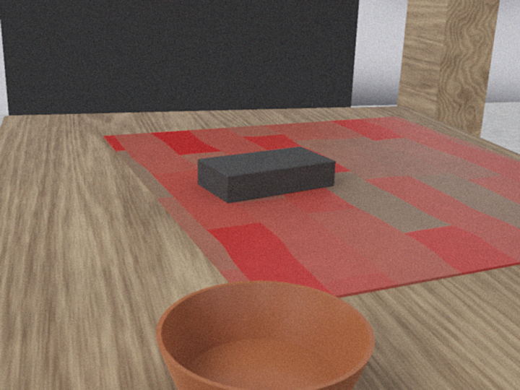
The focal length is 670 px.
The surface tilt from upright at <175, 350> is 21 deg.
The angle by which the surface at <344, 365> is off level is 69 deg.
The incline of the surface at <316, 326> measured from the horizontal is 69 deg.
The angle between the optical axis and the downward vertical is 71 deg.
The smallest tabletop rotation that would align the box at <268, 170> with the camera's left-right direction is 31 deg.
